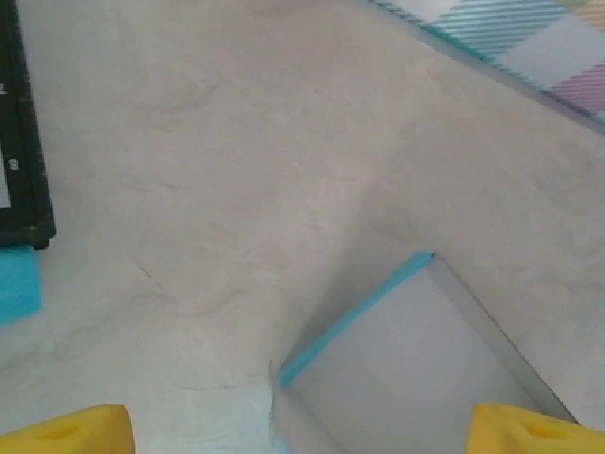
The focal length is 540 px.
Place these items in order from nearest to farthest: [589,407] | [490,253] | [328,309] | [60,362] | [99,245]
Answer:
[60,362] < [99,245] < [328,309] < [490,253] < [589,407]

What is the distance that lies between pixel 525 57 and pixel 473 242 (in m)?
0.212

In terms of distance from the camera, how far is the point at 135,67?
347mm

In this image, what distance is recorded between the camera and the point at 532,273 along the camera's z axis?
509 millimetres

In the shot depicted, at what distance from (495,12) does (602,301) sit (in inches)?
12.42

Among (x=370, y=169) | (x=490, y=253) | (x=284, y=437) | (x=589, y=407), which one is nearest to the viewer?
(x=284, y=437)

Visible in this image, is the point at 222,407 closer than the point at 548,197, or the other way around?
the point at 222,407

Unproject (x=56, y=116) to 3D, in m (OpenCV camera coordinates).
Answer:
(-0.147, -0.066, 0.316)

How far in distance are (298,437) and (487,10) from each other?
40.0 cm

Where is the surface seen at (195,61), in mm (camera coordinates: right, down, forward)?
(-75, -115, 370)

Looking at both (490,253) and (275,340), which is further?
(490,253)

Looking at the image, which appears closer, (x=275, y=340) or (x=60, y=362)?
(x=60, y=362)

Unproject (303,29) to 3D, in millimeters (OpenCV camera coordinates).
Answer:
(1, -157, 424)

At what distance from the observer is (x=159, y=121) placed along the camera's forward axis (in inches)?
13.73

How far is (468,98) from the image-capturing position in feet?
1.667

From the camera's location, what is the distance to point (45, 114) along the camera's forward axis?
0.313 m

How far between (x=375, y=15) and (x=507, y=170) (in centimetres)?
19.4

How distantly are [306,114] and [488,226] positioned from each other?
8.07 inches

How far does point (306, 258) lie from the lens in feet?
1.267

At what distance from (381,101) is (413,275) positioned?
0.161 meters

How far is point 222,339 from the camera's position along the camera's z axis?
0.344m

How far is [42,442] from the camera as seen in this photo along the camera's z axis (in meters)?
0.074

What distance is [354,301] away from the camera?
1.314 feet
